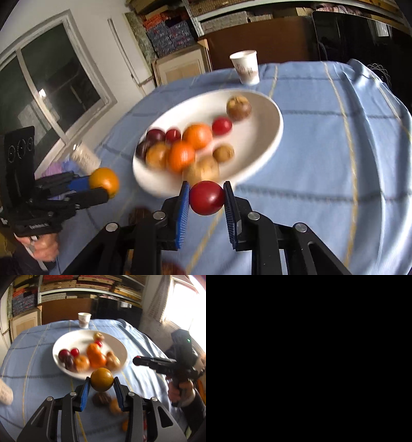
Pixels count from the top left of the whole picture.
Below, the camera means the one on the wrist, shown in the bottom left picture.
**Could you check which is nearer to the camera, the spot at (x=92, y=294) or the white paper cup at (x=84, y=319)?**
The white paper cup at (x=84, y=319)

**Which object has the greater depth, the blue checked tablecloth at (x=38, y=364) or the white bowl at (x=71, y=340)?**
The white bowl

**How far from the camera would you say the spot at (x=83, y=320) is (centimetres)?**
About 39.0 cm

